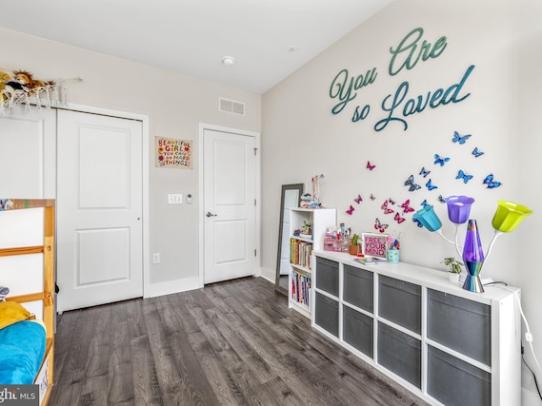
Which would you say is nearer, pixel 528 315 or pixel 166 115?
pixel 528 315

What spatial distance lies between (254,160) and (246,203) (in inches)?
24.5

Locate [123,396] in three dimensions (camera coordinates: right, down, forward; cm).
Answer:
(-83, 109, 145)

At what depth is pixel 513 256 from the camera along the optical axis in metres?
1.31

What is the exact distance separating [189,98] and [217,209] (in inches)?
55.7

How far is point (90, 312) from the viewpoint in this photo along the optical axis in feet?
8.33

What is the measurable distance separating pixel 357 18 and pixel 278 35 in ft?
2.28

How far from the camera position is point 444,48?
159 cm

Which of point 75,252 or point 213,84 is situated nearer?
point 75,252

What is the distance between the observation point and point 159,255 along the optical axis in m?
2.95

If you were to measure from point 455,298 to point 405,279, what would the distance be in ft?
0.86

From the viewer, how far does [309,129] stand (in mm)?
2766

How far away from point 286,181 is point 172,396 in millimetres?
2282

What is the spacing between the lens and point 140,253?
9.41 feet

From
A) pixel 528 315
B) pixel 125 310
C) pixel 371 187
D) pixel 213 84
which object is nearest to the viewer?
pixel 528 315

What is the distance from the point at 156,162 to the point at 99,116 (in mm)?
687

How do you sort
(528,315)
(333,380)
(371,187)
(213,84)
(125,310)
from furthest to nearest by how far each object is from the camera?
(213,84)
(125,310)
(371,187)
(333,380)
(528,315)

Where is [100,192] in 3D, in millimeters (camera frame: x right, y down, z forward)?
(-1765, -109, 2683)

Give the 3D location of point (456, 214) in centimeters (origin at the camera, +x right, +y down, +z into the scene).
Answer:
(102, 6, 136)

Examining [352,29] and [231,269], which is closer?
[352,29]

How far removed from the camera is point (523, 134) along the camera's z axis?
128 cm

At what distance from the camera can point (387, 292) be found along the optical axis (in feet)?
5.29

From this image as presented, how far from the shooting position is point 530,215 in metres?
1.25
